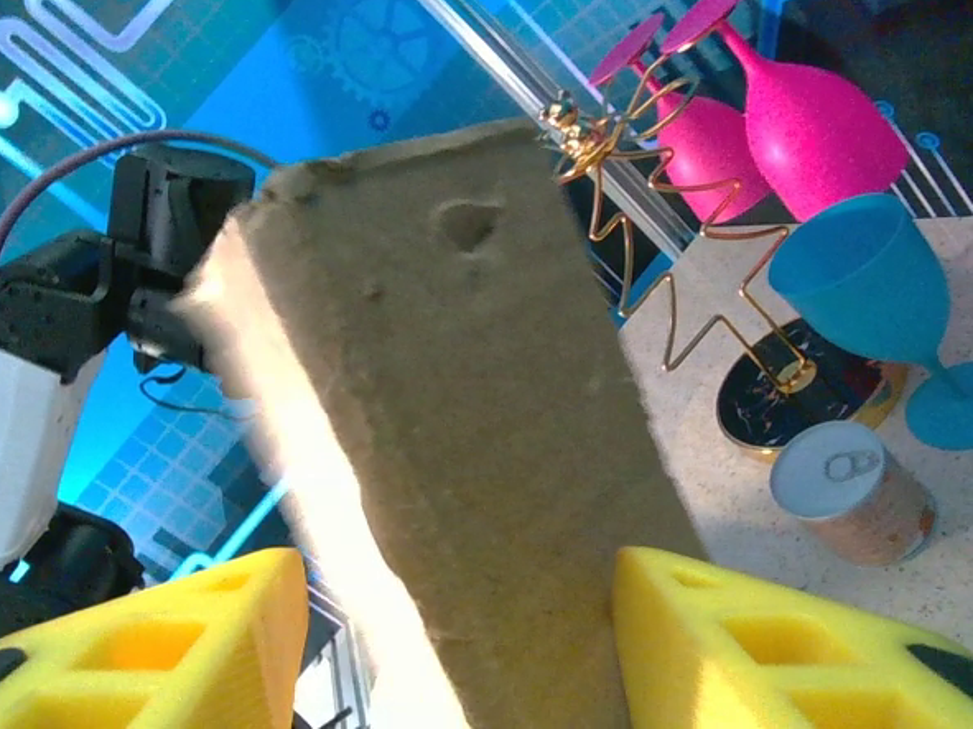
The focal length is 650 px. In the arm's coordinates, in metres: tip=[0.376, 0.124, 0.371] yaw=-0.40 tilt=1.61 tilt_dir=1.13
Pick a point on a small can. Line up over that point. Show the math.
Small can: pixel (838, 481)
Spot straight below the gripper: (458, 579)
Gap right in the image ≈ 0.051 m
Gap up in the image ≈ 0.267 m
Image right, in the arm's axes = (cos(yaw), sin(yaw)) = (cos(-0.40), sin(-0.40)) = (0.921, -0.389)
Image up, in the arm's axes = (-sin(yaw), cos(yaw)) = (0.389, 0.921)
Move = gap right × image right + gap up × image up = 0.051 × (0.921, -0.389) + 0.267 × (0.389, 0.921) = (0.151, 0.226) m
Target = tip + move = (0.376, 0.124) + (0.151, 0.226) = (0.527, 0.350) m
Distance to move = √(0.151² + 0.226²) = 0.272 m
Lined up to begin with (within 0.02 m)? 0.272 ≥ 0.02, so no
